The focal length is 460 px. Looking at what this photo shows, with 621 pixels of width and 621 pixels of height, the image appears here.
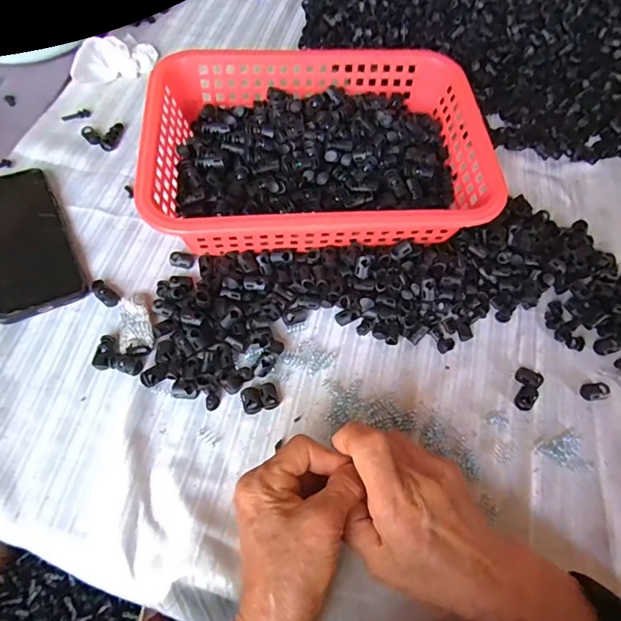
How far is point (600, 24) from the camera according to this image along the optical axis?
1.666 feet

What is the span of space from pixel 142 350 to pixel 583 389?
36.4cm

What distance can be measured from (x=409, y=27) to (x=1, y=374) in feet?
1.85

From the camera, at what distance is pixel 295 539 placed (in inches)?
9.55

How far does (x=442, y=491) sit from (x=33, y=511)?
0.28 meters

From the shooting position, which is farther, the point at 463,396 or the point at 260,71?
the point at 260,71

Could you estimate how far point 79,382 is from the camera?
0.37 meters

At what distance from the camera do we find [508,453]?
0.35m

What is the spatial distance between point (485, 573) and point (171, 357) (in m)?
0.26

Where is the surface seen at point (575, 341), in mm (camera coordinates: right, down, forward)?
(230, 27, 397)

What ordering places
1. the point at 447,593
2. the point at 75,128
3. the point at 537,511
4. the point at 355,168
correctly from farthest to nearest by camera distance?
the point at 75,128 > the point at 355,168 > the point at 537,511 > the point at 447,593

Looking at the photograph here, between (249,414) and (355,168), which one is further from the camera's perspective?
(355,168)

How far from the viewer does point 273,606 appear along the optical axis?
230 millimetres

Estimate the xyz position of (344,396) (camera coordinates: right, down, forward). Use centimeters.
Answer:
(2.7, 6.9, 36.9)

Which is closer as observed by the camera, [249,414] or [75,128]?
[249,414]

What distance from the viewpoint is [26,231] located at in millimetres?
411

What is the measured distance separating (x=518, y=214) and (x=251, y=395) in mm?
306

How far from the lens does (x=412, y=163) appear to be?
416 mm

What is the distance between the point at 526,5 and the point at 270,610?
63.8 cm

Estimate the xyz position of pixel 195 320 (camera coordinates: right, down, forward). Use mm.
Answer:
(-94, 8, 371)

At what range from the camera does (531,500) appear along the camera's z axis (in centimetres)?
33.9

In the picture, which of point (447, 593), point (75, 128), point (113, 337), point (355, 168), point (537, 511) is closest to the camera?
point (447, 593)

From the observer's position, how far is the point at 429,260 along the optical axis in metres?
0.41
